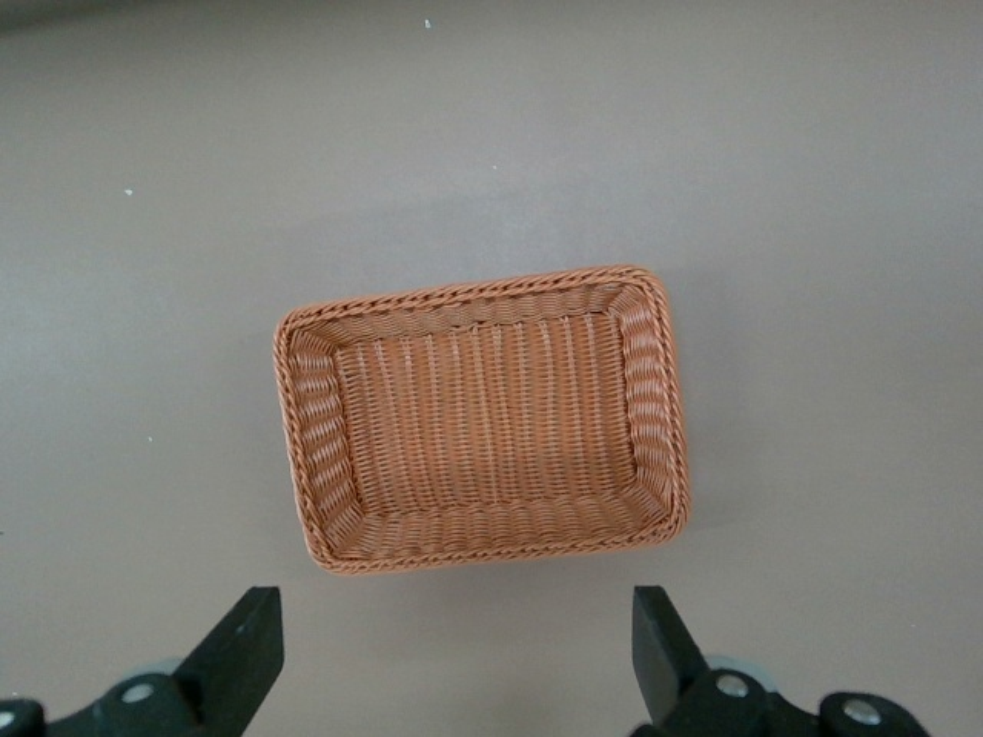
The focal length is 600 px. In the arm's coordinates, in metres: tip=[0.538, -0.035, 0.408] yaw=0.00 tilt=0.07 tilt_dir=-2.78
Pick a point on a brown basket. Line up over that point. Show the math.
Brown basket: pixel (476, 292)
Going straight down, the gripper lands at: (513, 391)
Offset right in the image ~ -0.027 m
Offset up in the image ~ 0.094 m
Image right, in the arm's axes = (cos(yaw), sin(yaw)) = (cos(0.00), sin(0.00)) = (1.000, 0.000)
Image up, in the arm's axes = (-sin(yaw), cos(yaw)) = (0.000, 1.000)
Move = offset right * image right + offset up * image up = -0.027 * (1.000, 0.000) + 0.094 * (0.000, 1.000) = (-0.027, 0.094) m
Goal = tip + move = (0.538, -0.035) + (-0.027, 0.094) = (0.511, 0.059) m
Distance to move = sqrt((-0.027)**2 + 0.094**2) = 0.098 m
Lined up to begin with (within 0.02 m)? 0.098 >= 0.02, so no
